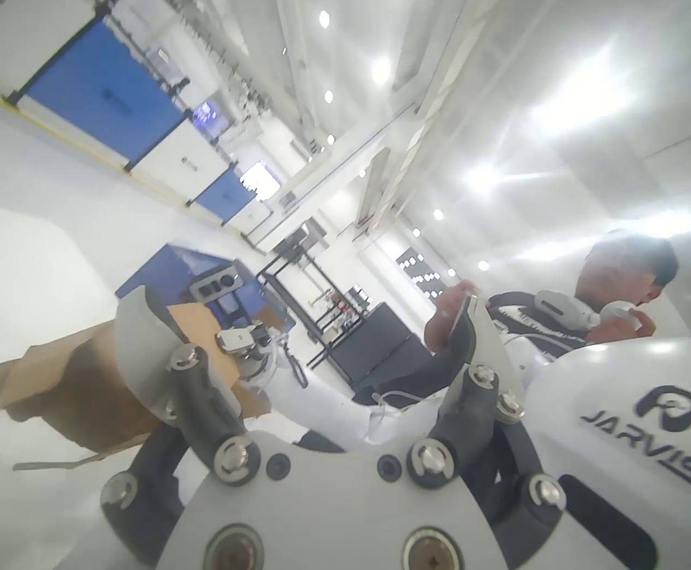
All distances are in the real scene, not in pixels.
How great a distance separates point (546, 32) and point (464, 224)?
386.1 cm

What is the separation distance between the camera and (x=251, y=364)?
0.994 feet

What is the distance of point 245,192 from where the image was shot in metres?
4.946

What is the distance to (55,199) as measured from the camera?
168.1cm

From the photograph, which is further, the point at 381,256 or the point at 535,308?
the point at 381,256

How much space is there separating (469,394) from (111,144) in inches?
161.28

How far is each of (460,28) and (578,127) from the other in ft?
7.524

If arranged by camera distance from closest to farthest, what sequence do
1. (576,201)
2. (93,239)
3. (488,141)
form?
(93,239)
(576,201)
(488,141)

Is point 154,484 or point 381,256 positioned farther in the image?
point 381,256

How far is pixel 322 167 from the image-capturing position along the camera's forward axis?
5.879 meters

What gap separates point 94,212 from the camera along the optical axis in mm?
2002

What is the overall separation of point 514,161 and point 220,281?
5923 millimetres

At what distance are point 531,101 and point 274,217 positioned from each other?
5.260 metres

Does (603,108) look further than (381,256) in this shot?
No

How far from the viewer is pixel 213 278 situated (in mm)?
328

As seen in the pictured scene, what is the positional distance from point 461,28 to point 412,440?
5.624 meters

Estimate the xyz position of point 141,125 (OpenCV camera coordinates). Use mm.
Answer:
(-2349, -1838, 2788)

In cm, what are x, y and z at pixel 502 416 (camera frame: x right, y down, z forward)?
(4.8, 4.0, 7.9)

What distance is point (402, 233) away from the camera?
8.210 metres

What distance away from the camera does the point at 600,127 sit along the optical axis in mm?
3479

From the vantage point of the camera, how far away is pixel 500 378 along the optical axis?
0.087 m

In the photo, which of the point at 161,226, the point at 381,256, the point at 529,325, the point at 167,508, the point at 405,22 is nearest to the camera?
the point at 167,508

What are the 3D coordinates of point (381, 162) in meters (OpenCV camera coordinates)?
(0.934, -3.164, 6.769)
